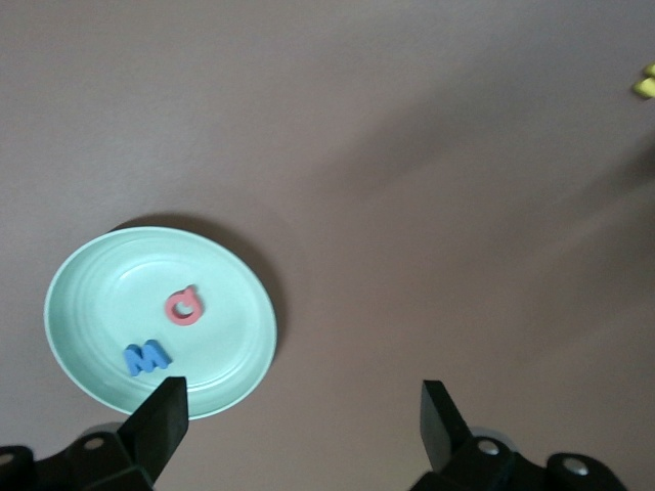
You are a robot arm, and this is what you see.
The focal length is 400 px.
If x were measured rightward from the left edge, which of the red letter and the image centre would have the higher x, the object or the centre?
The centre.
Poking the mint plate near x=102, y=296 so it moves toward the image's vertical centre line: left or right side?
Left.
